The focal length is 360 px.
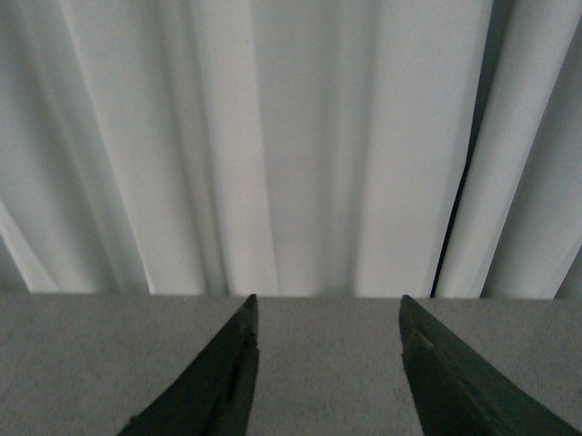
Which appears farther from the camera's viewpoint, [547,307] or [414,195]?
[547,307]

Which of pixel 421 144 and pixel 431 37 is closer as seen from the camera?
pixel 431 37

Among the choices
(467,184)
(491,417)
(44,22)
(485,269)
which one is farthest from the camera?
(485,269)

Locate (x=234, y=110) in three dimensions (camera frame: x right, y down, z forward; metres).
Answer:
(-0.062, -0.123, 0.396)

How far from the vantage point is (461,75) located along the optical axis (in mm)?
364

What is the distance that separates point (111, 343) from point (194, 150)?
11.21 inches

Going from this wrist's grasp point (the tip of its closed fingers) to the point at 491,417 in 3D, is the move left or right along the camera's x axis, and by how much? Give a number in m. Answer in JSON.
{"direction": "right", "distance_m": 0.026}

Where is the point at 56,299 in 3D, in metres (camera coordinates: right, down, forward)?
(-0.368, 0.121, 0.562)

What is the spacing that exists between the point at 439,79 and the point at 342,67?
0.331ft

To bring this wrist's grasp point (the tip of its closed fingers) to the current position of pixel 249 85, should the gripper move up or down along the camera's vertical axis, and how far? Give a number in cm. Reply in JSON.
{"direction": "up", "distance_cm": 16.6}

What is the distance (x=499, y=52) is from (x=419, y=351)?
0.427 metres

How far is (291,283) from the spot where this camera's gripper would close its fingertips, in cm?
45.2

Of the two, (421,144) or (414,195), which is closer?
(421,144)

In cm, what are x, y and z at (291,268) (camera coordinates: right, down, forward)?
(0.0, 6.7, 52.9)

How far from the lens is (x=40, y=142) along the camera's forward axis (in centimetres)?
44.3

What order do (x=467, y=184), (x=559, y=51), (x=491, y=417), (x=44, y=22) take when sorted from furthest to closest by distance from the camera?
(x=467, y=184) > (x=44, y=22) > (x=559, y=51) > (x=491, y=417)

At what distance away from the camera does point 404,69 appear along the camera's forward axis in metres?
0.364

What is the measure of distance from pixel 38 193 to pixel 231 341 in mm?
505

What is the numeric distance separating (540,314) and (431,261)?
0.178 meters

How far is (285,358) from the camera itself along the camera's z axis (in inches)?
18.22

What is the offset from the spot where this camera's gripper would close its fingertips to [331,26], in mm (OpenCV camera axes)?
(33, -220, 262)

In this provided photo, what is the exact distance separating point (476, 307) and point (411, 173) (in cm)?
24.5

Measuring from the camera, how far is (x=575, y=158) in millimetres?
432

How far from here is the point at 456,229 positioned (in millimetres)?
499

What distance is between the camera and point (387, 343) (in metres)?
0.478

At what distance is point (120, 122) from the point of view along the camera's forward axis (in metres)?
0.399

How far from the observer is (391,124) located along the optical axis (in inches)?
15.74
